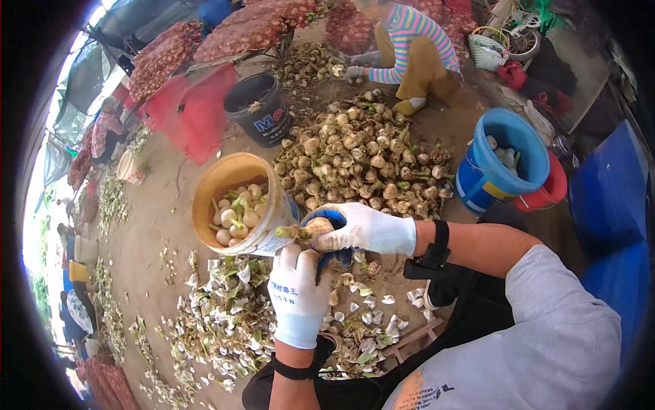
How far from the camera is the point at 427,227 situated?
0.280 m

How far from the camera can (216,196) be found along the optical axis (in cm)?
67.8

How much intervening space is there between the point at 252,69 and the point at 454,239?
213.9 centimetres

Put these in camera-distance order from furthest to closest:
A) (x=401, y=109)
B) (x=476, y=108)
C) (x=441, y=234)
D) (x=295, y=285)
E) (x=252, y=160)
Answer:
(x=476, y=108), (x=401, y=109), (x=252, y=160), (x=441, y=234), (x=295, y=285)

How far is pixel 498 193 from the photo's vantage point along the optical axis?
0.615m

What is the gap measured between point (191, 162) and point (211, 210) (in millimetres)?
849

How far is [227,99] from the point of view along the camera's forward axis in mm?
833

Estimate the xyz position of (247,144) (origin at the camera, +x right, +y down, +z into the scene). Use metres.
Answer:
(-0.580, -0.398, 1.142)

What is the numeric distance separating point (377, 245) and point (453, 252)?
117 mm

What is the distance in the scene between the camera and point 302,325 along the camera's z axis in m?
0.252

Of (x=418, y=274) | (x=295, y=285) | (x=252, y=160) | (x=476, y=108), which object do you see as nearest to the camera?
(x=295, y=285)

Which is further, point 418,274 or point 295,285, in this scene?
point 418,274

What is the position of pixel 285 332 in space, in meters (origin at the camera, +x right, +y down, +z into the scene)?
(-0.083, 0.176, 0.261)

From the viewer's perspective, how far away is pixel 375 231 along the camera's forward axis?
0.284 meters

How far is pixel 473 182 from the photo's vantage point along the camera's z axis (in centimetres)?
71.0

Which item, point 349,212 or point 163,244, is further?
point 163,244

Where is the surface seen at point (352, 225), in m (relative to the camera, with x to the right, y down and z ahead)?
(0.014, 0.022, 0.296)

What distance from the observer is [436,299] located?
0.609m

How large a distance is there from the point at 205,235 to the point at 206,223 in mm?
83

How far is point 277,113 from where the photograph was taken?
2.974 ft

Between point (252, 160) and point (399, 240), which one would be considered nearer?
point (399, 240)

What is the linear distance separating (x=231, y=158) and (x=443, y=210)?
2.869 ft

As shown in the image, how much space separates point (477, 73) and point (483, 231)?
1634 mm
